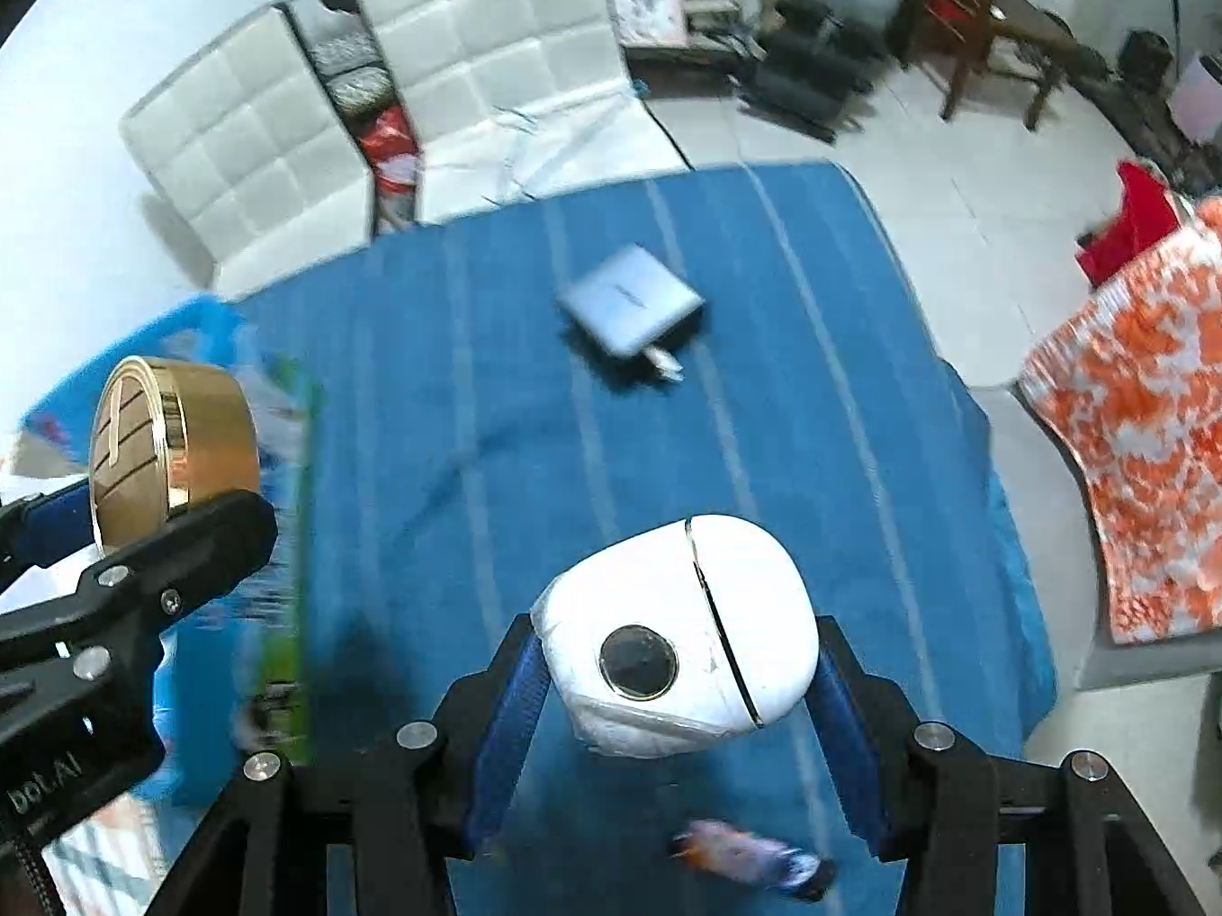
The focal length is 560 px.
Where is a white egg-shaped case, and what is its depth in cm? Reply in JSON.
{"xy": [678, 639], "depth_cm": 9.7}
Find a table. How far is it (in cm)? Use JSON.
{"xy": [693, 458], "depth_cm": 27.5}
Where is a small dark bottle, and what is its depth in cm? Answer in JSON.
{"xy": [750, 855], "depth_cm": 21.1}
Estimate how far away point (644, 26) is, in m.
1.319
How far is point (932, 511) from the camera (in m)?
0.260
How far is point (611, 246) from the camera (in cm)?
31.5
